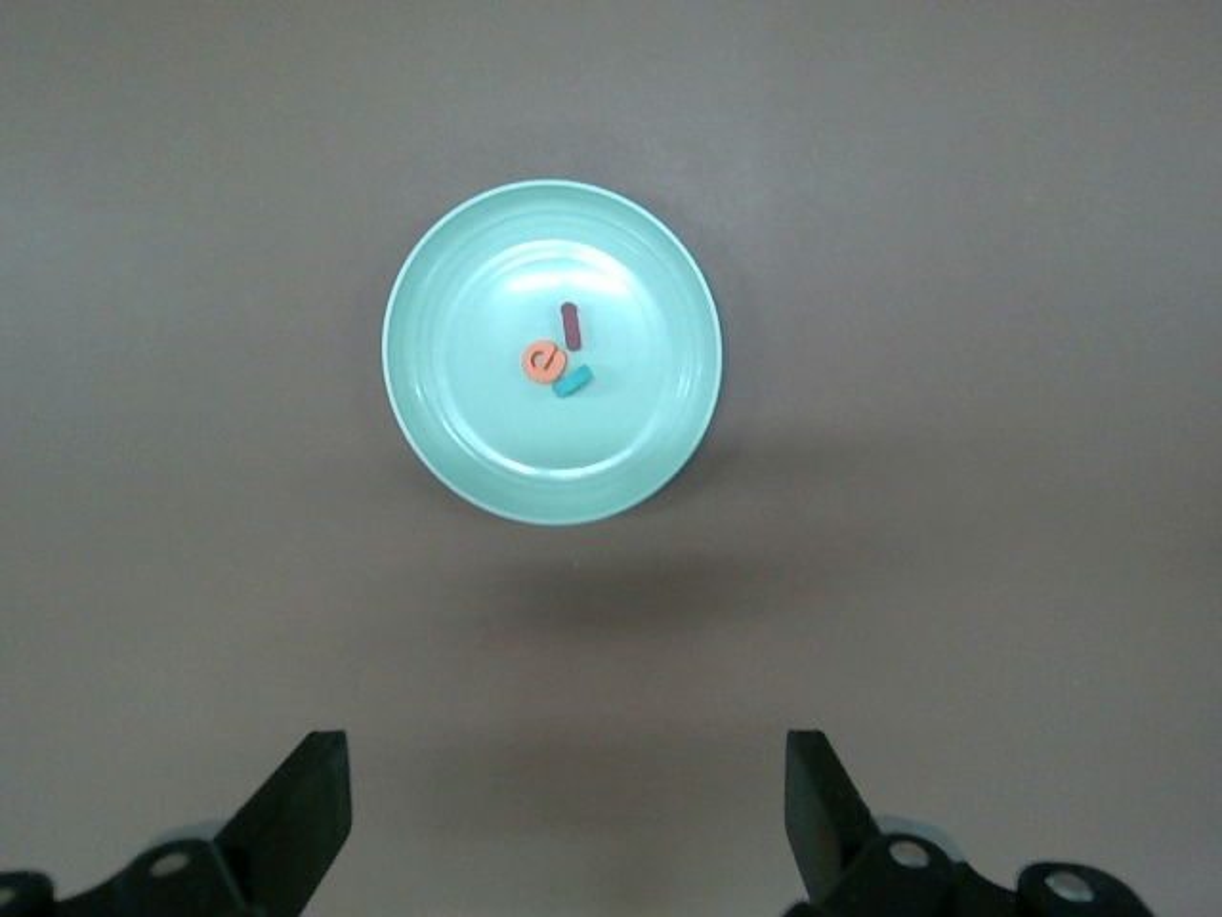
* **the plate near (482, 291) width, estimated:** 19.6 centimetres
